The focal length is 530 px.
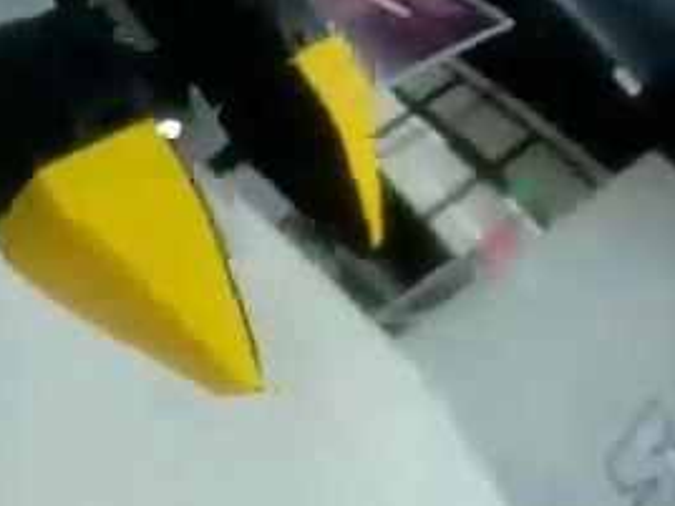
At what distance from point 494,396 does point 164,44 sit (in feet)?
9.61

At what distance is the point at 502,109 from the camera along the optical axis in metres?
4.10

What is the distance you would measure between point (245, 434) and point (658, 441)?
2855 millimetres

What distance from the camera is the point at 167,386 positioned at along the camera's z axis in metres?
0.21

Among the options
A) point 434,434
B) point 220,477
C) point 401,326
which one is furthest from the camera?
point 401,326

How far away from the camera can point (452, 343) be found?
9.802 feet

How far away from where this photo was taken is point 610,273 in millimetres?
2784

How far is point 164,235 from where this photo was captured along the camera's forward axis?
70 mm

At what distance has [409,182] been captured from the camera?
4.18 meters

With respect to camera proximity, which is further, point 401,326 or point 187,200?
point 401,326

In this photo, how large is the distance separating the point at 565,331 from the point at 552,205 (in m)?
1.19

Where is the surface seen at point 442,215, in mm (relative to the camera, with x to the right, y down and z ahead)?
(774, -302, 3952)

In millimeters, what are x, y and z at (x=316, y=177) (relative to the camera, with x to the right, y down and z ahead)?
(-4, -16, 115)

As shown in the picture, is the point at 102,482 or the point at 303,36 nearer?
the point at 303,36

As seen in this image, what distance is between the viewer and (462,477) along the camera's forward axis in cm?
71.4

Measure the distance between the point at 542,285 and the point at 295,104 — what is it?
3048 millimetres

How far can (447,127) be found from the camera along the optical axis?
13.987 ft

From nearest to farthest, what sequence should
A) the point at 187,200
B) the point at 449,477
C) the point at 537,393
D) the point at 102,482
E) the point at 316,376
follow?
the point at 187,200 → the point at 102,482 → the point at 316,376 → the point at 449,477 → the point at 537,393

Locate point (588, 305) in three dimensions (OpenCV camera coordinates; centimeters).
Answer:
(140.8, 21.9, 277.4)

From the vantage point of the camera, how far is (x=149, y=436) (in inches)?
6.72

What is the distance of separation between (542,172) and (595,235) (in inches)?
39.13

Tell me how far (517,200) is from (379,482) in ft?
12.06
